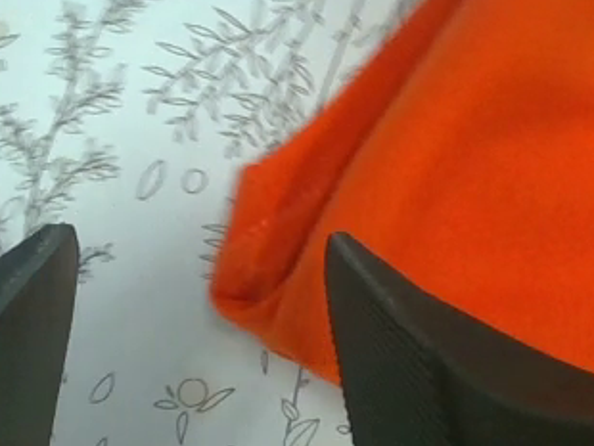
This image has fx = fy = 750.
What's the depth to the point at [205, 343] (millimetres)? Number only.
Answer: 199
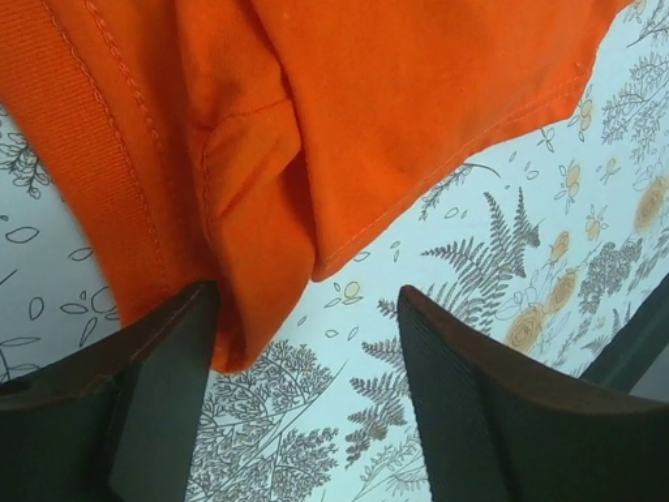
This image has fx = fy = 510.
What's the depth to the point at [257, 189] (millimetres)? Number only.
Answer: 127
